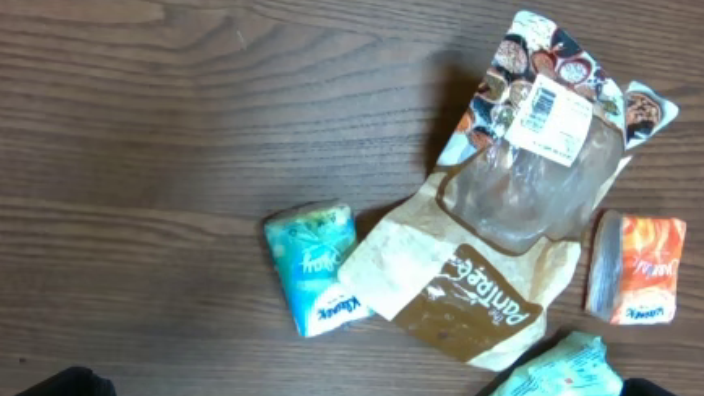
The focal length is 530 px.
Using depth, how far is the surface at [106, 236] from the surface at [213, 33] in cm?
Estimated: 13.9 centimetres.
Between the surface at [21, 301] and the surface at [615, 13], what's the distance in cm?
That's roughly 43.0 centimetres.
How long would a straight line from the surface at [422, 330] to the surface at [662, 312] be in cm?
17.5 centimetres or so.
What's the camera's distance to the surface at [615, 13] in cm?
The camera is 36.6 centimetres from the surface at [615, 13].
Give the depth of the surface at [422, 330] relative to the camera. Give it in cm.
Its depth is about 31.5 centimetres.
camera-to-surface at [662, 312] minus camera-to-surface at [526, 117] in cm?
I'd say 6.2 centimetres.
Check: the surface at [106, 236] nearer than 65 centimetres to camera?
yes
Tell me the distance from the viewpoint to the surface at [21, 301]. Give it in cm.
About 31.6 centimetres.
